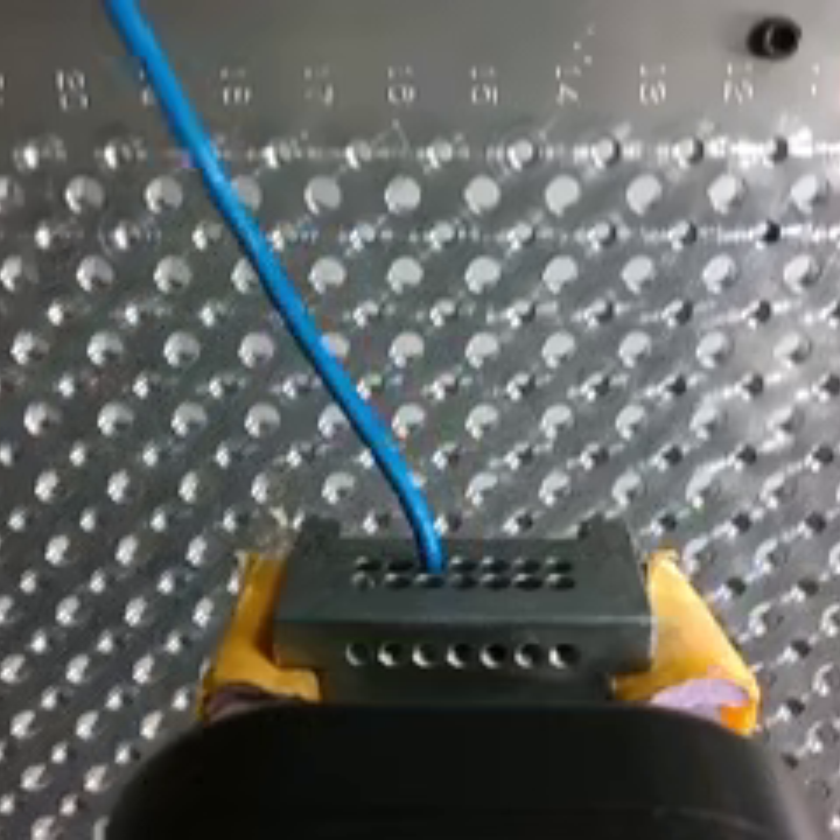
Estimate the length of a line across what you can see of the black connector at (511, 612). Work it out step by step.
Actual size ≈ 4.1 cm
Edges: (274, 609), (649, 614)
Size in the image = √((649 − 274)² + (614 − 609)²) = 375 px
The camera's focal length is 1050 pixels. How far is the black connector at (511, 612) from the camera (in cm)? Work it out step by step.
Distance from the camera = focal length × actual size ÷ size in the image = 1050 × 4.1 ÷ 375 = 11.5 cm
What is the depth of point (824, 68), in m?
0.248
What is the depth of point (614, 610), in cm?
11.4
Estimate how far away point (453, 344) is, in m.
0.276
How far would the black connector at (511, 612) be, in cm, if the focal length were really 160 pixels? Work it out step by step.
Distance from the camera = focal length × actual size ÷ size in the image = 160 × 4.1 ÷ 375 = 1.7 cm
